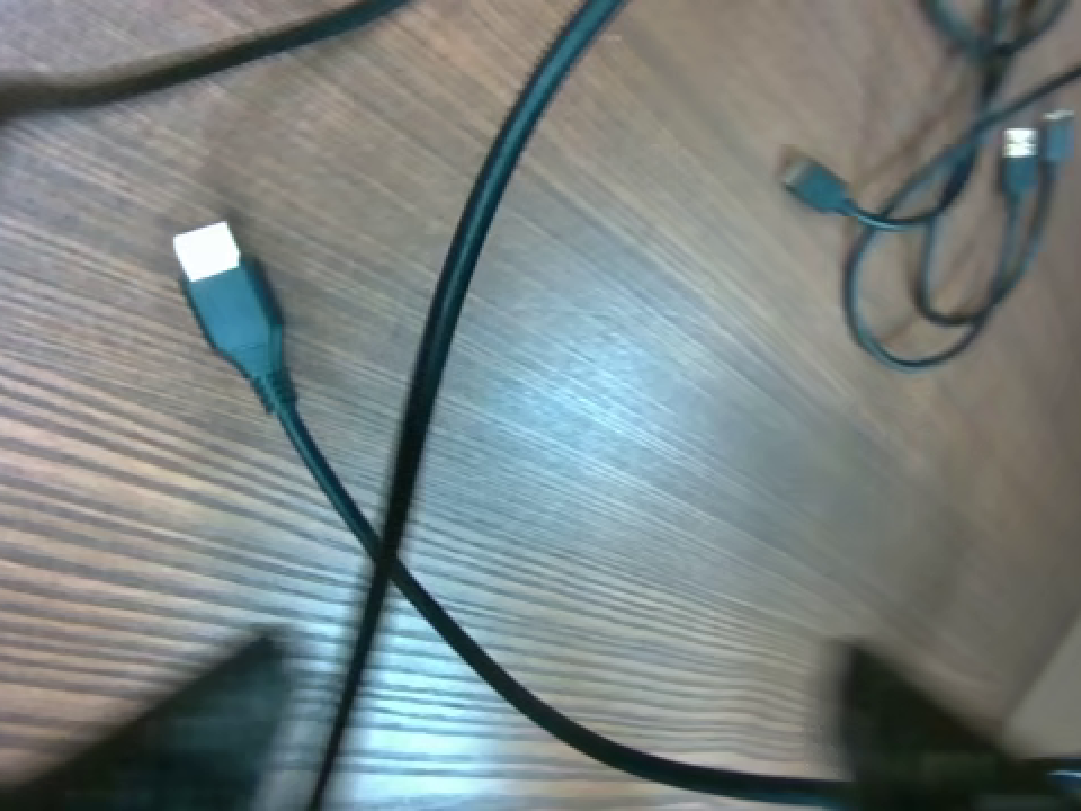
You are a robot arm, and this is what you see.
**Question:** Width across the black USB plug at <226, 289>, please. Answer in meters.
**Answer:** Looks like 0.021 m.

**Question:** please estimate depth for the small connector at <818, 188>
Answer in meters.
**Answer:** Roughly 0.312 m.

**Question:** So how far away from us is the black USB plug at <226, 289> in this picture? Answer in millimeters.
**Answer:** Its depth is about 191 mm.

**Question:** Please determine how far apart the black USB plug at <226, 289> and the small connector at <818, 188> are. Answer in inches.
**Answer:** Around 9.4 in, point to point.

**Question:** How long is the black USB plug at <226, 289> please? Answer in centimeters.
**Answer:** I'd put the black USB plug at <226, 289> at 5.6 cm.

